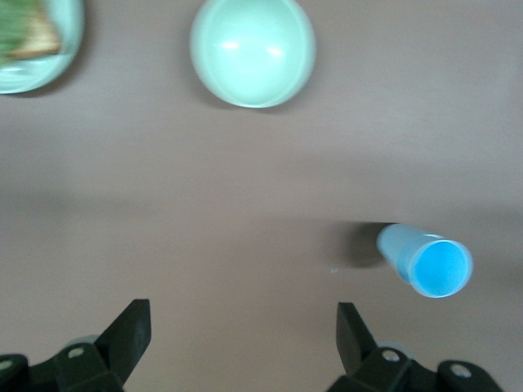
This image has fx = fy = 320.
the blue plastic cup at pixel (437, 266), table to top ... 0.14 m
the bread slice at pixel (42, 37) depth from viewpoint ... 0.37 m
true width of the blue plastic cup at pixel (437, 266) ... 0.07 m
